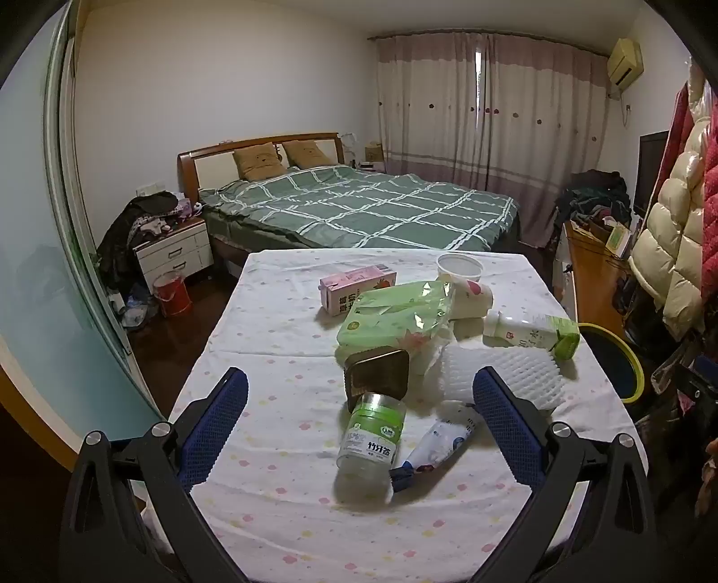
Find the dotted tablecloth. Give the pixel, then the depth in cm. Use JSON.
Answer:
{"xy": [277, 485], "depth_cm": 20.5}

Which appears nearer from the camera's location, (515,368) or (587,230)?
(515,368)

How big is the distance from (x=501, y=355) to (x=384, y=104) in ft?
12.093

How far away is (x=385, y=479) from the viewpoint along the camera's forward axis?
213 millimetres

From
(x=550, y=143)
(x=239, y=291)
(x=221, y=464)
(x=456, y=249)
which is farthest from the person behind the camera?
(x=550, y=143)

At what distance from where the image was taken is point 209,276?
6.445 feet

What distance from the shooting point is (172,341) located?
1.366m

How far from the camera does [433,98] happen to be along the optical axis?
2.571m

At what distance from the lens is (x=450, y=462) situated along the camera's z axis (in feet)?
0.733

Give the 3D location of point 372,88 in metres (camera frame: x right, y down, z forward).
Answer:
(0.216, -2.794, 2.956)

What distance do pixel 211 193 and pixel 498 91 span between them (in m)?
3.063

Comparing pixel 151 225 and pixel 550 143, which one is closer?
pixel 151 225

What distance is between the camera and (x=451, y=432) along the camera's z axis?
0.232m

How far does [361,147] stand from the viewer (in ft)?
10.896

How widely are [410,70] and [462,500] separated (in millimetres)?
3813

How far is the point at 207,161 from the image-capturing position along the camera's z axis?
185.0cm

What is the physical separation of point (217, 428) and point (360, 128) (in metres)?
3.797

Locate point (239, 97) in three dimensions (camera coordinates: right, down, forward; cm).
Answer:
(-106.2, -179.6, 186.4)
